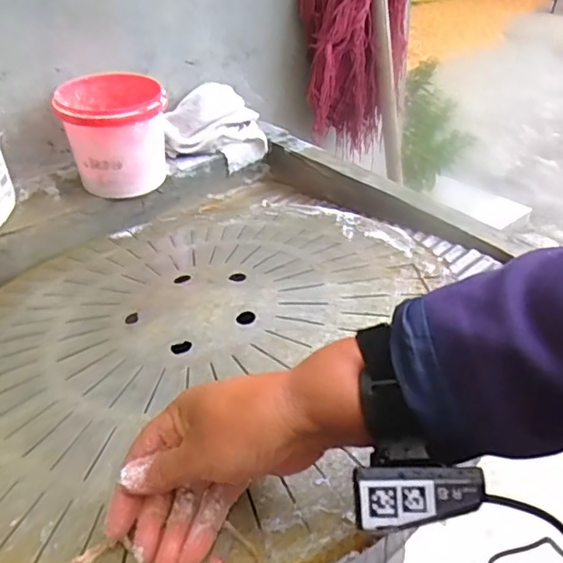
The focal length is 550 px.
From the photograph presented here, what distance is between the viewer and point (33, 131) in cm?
75.4

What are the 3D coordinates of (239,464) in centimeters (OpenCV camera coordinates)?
(-2.2, 10.1, 31.6)

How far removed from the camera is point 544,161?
98.68 inches

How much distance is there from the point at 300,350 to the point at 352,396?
177 mm

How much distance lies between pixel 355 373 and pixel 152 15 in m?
0.699

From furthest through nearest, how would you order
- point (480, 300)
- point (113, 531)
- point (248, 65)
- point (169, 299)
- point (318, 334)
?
point (248, 65) → point (169, 299) → point (318, 334) → point (113, 531) → point (480, 300)

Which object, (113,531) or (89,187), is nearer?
(113,531)

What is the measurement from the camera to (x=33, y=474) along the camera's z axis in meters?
0.407

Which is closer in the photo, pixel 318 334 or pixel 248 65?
pixel 318 334

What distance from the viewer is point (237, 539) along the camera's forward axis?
1.175 ft

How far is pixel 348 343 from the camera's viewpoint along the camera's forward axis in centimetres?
31.8

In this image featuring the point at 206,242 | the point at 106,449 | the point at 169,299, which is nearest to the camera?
the point at 106,449

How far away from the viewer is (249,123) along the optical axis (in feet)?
2.936

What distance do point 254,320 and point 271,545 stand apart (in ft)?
0.658

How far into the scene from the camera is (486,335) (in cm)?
27.6

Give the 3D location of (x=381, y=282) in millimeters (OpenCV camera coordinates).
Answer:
(102, 1, 550)

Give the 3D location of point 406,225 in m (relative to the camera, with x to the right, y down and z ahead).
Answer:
(0.163, -0.073, 0.699)

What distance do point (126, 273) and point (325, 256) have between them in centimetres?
22.0

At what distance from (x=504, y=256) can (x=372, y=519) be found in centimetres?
39.0

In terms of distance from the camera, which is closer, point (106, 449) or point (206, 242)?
point (106, 449)

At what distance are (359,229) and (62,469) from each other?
0.398 metres

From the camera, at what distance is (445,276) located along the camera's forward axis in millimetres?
558

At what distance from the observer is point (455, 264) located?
599 mm
